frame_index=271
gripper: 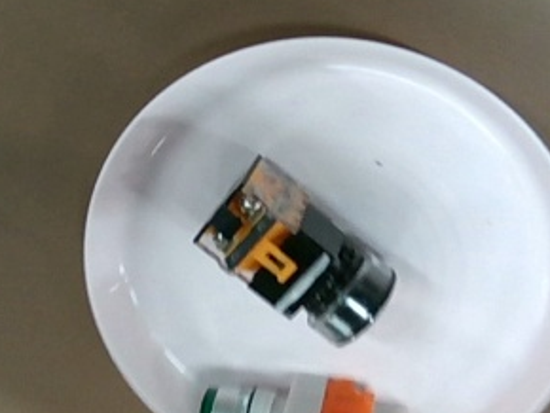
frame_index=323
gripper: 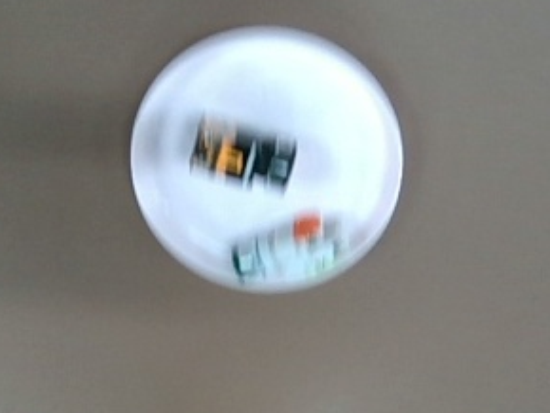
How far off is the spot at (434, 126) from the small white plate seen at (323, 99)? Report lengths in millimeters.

Approx. 79 mm

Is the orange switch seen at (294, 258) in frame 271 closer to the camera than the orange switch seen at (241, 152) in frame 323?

Yes

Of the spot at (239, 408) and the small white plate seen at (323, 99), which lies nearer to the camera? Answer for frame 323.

The small white plate seen at (323, 99)

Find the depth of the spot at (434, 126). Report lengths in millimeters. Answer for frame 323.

Approx. 504 mm

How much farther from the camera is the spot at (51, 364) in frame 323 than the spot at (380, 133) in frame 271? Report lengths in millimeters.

340 mm

